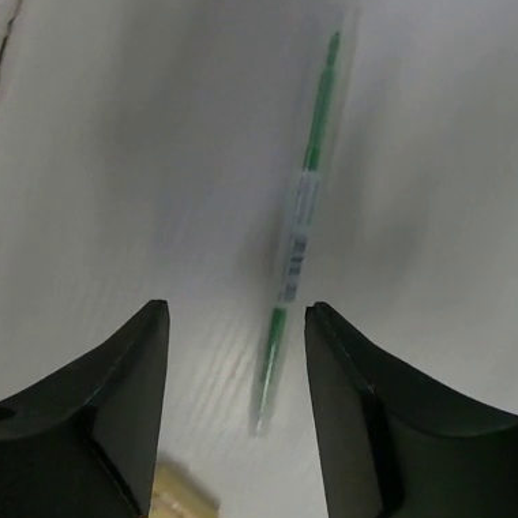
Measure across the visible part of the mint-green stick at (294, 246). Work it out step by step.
Actual size: about 14.5 cm
Opposite edges: (255, 434), (339, 32)
Size in the image = sqrt((339 - 255)^2 + (434 - 32)^2) = 411 px
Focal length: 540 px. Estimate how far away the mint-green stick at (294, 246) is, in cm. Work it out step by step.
Depth = focal length * actual size / size in the image = 540 * 14.5 / 411 = 19.1 cm
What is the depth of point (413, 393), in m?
0.08
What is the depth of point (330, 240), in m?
0.19
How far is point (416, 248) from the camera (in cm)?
18.5
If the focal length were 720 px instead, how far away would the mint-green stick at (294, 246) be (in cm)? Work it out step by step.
Depth = focal length * actual size / size in the image = 720 * 14.5 / 411 = 25.4 cm
